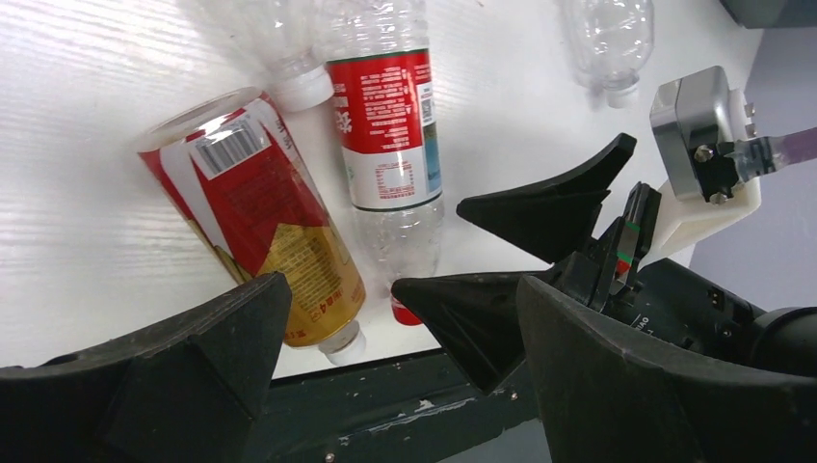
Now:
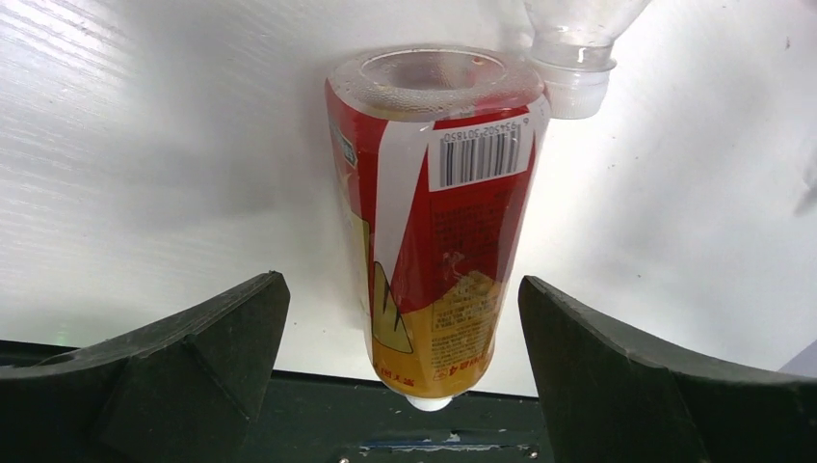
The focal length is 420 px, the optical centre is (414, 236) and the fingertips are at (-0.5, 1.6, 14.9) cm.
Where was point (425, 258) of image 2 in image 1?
[238, 227]
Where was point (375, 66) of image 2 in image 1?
[162, 127]
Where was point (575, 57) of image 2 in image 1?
[293, 68]
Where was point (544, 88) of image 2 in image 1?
[262, 94]
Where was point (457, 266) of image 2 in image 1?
[264, 224]
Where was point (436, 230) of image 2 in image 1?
[232, 204]
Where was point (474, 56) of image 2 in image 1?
[228, 96]
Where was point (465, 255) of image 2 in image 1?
[265, 214]
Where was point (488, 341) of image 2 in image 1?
[337, 274]
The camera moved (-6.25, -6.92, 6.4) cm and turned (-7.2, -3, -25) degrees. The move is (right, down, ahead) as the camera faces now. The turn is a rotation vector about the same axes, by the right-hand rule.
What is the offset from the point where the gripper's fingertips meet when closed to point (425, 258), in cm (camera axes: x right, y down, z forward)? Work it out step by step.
In image 1: (238, 227)
Lens distortion: small
Corrected for the turn = (238, 227) rotated by (7.2, 3, 25) degrees = (291, 107)
Shift in y = 107 − 258 = -151 px
Pixels from centre = 107 − 236 = -129 px
Depth = (focal length × move down − pixels from centre × move ahead) ÷ shift = (420 × (-6.92) − (-129) × 6.4) ÷ (-151) = (-2906.4 − (-825.6)) ÷ (-151) = -2080.8 ÷ (-151) = 13.8 cm
Right of the camera = (x − centre x) × depth ÷ focal length = (425 − 414) × 13.8 ÷ 420 = 0.4 cm
Down from the camera = (y − centre y) × depth ÷ focal length = (258 − 236) × 13.8 ÷ 420 = 0.7 cm
From the fingertips = (right, down, depth) − fingertips = (0.4, 0.7, 13.8) − (-0.5, 1.6, 14.9) = (0.9, -0.9, -1.1) cm
Is that point where the fingertips would close? maybe
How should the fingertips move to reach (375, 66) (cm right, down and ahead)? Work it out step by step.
In image 1: (162, 127)
Lens distortion: small
Corrected for the turn = (162, 127) rotated by (7.2, 3, 25) degrees = (259, -23)
Shift in x = 259 − 375 = -116 px
Pixels from centre = 259 − 414 = -155 px
Depth = (focal length × move right − pixels from centre × move ahead) ÷ shift = (420 × (-6.25) − (-155) × 6.4) ÷ (-116) = (-2625 − (-992)) ÷ (-116) = -1633 ÷ (-116) = 14.1 cm
Right of the camera = (x − centre x) × depth ÷ focal length = (375 − 414) × 14.1 ÷ 420 = -1.3 cm
Down from the camera = (y − centre y) × depth ÷ focal length = (66 − 236) × 14.1 ÷ 420 = -5.7 cm
From the fingertips = (right, down, depth) − fingertips = (-1.3, -5.7, 14.1) − (-0.5, 1.6, 14.9) = (-0.8, -7.3, -0.8) cm
Is that point where the fingertips would close? no
